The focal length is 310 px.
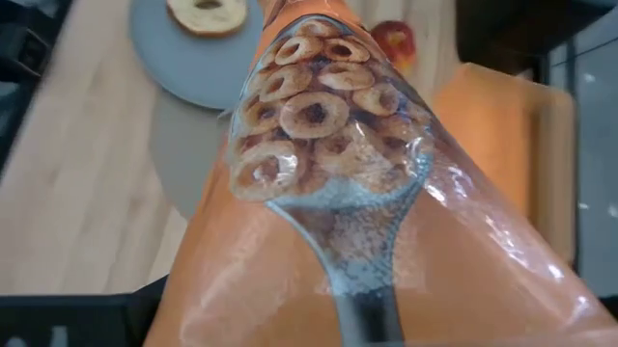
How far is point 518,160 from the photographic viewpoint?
500 millimetres

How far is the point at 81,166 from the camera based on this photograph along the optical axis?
0.382 m

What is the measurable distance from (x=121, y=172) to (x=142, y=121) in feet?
0.231

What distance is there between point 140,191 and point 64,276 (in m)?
0.124

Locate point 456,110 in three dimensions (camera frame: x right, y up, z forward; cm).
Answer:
(23.2, 10.1, 48.2)

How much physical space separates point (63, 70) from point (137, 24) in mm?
112

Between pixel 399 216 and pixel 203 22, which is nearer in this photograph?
pixel 399 216

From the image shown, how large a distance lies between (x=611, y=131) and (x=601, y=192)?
35.4cm

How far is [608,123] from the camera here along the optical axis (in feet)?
5.315

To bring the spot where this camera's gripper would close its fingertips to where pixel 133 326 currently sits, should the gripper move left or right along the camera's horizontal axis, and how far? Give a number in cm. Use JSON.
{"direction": "left", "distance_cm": 3.1}

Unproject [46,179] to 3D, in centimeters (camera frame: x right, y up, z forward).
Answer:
(-31.2, -0.5, 37.2)

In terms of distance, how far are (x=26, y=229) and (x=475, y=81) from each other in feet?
2.025

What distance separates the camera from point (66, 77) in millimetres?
401

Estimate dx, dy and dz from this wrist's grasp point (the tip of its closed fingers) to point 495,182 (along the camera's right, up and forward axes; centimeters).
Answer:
(28.6, 0.8, 37.7)

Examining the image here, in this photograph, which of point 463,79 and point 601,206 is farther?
point 601,206

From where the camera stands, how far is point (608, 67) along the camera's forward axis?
1.699 m

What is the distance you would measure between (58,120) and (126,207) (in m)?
0.141

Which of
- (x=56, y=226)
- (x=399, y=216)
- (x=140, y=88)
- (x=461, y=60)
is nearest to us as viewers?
(x=399, y=216)

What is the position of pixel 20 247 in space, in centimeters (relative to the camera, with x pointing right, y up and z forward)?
(-32.5, -8.1, 35.3)

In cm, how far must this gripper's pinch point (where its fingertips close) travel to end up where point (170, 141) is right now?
35.9

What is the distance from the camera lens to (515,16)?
42.1 cm

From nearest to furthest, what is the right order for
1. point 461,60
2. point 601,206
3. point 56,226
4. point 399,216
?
point 399,216 → point 56,226 → point 461,60 → point 601,206

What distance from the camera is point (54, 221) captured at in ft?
1.196

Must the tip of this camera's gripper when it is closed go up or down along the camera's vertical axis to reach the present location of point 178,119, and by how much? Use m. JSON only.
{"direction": "up", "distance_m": 0.094}

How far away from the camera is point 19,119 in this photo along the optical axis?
0.380m

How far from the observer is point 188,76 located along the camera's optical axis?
1.393ft

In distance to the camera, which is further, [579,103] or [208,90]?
[579,103]
